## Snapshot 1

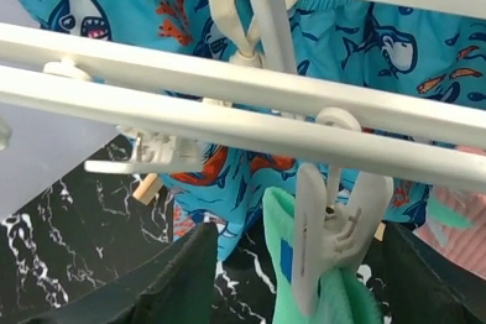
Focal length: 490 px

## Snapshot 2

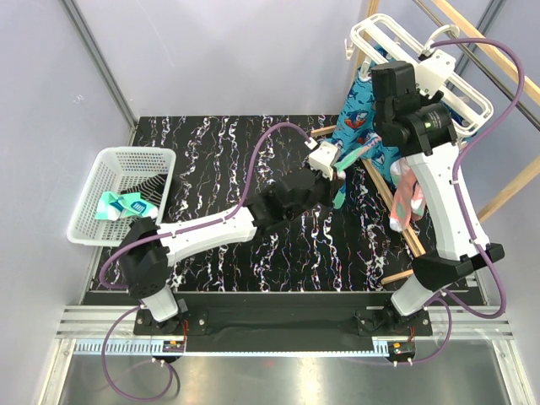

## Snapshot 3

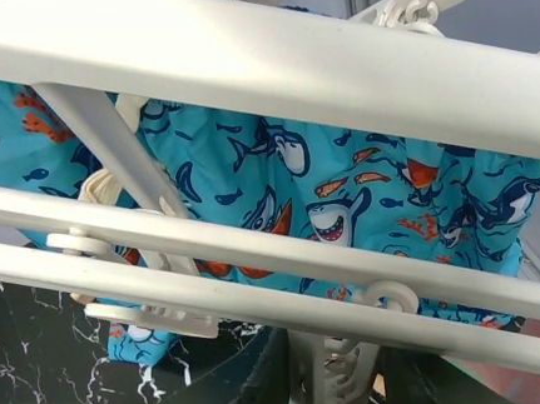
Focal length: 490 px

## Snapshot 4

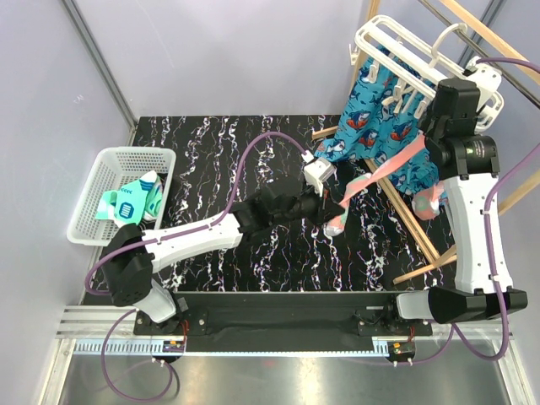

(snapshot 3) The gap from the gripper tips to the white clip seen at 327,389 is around 22 mm.
